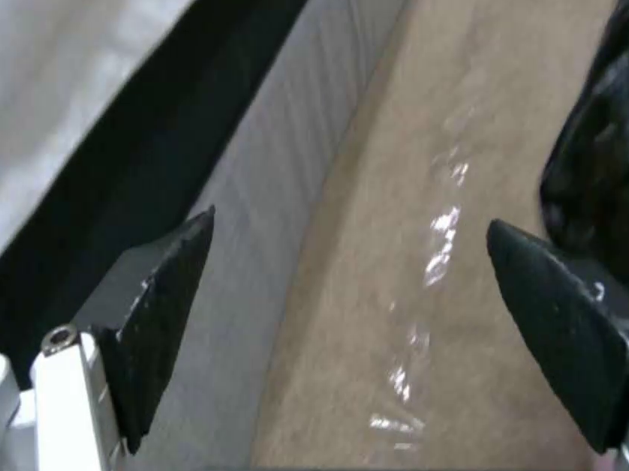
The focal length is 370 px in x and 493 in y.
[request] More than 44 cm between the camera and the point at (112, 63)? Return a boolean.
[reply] False
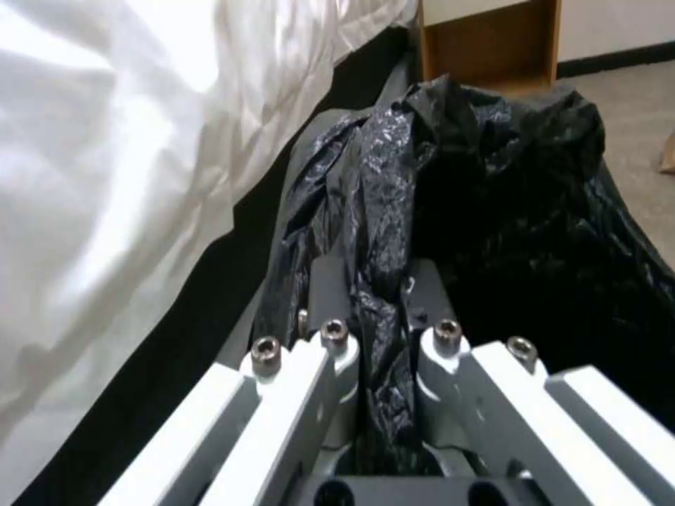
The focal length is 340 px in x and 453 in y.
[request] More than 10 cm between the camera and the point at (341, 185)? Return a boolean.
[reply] True
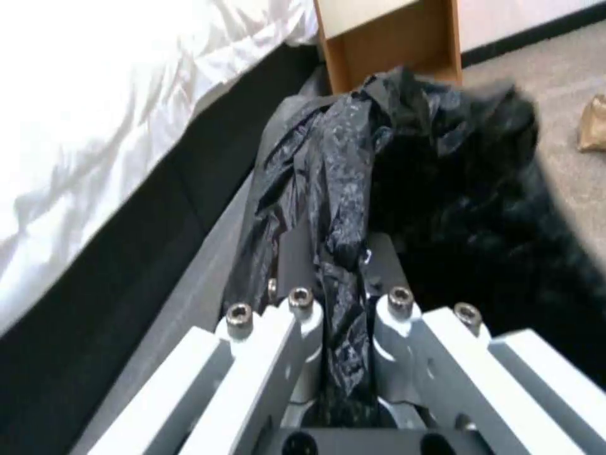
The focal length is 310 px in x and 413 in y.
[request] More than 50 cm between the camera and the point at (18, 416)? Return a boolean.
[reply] False
